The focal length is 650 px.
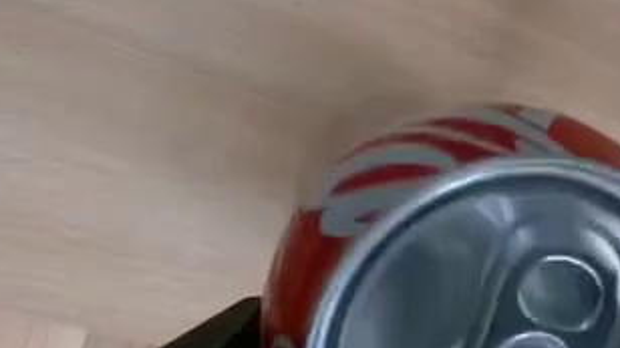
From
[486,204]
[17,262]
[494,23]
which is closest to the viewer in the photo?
[486,204]

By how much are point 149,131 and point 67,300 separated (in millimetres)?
58

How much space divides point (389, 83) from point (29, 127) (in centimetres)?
10.1

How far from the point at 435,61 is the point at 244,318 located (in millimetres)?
117

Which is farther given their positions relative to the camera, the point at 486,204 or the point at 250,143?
the point at 250,143

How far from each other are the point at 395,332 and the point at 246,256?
0.415 ft

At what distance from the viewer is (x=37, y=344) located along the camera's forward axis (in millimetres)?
260

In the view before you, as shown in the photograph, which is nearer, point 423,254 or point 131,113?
point 423,254

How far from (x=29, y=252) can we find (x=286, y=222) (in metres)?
0.075

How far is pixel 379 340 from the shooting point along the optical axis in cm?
8.1

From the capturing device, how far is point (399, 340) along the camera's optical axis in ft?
0.265

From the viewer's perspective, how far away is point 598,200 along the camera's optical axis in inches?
3.00

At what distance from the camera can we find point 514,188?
77 mm

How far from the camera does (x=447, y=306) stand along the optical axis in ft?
0.263

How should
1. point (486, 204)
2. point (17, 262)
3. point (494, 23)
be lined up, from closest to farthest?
point (486, 204), point (494, 23), point (17, 262)

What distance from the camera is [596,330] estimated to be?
7.8cm

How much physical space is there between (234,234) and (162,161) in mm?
29

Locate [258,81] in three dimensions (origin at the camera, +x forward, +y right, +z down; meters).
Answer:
(0.193, -0.013, -0.026)

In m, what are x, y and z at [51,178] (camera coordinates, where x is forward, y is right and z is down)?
(0.201, -0.072, 0.002)

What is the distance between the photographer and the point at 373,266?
0.080 meters

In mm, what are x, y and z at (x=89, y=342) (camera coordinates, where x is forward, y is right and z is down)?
(259, -81, 64)

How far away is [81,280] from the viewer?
0.207 m
